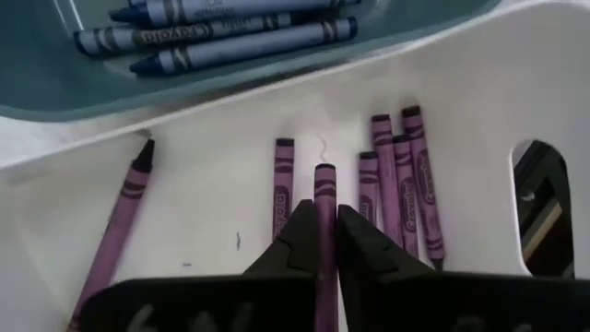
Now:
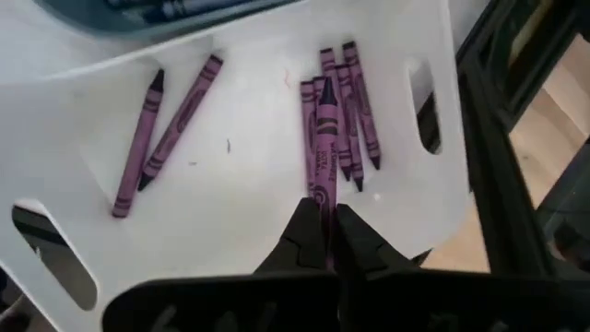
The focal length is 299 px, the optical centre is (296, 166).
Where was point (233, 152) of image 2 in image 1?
[243, 249]
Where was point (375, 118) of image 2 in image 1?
[442, 209]
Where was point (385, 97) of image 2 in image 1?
[462, 187]
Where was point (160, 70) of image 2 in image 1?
[150, 140]
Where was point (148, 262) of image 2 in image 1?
out of view
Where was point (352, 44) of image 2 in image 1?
[417, 110]
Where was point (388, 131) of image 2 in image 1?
[461, 231]
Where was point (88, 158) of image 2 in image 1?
[40, 257]
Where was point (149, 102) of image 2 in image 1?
[129, 186]
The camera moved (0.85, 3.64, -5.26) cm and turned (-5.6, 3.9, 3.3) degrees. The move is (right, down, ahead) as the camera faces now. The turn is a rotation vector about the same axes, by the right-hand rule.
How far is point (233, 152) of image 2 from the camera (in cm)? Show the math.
In image 1: (243, 249)
Lens distortion: small
Corrected for the turn = (243, 249) rotated by (5.6, -3.9, -3.3) degrees = (227, 223)
Disparity in y = 223 − 152 = 71 px
Pixels from centre = 223 − 166 = 57 px
Depth = (focal length × move down − pixels from centre × move ahead) ÷ disparity = (299 × 3.64 − 57 × (-5.26)) ÷ 71 = (1088.36 − (-299.82)) ÷ 71 = 1388.18 ÷ 71 = 19.6 cm
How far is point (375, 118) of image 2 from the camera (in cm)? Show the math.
In image 1: (442, 209)
Lens distortion: small
Corrected for the turn = (442, 209) rotated by (5.6, -3.9, -3.3) degrees = (418, 171)
Disparity in y = 171 − 118 = 53 px
Pixels from centre = 171 − 166 = 5 px
Depth = (focal length × move down − pixels from centre × move ahead) ÷ disparity = (299 × 3.64 − 5 × (-5.26)) ÷ 53 = (1088.36 − (-26.3)) ÷ 53 = 1114.66 ÷ 53 = 21.0 cm
